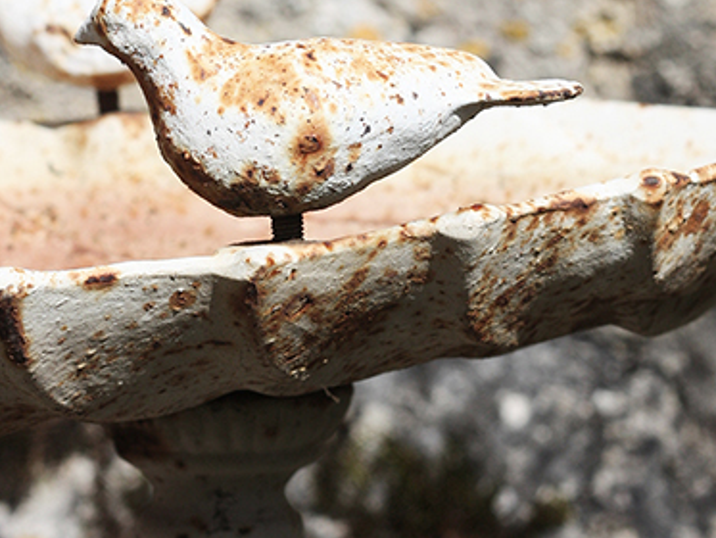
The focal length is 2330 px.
(1) What's the actual width across the bird figurine seen at (288, 104)?
Solution: approximately 53 millimetres
(2) Okay, and how long is the bird figurine seen at (288, 104)?
Solution: approximately 135 millimetres
(3) If I'm looking through this camera, how far away is the bird figurine seen at (288, 104)?
Solution: approximately 612 millimetres
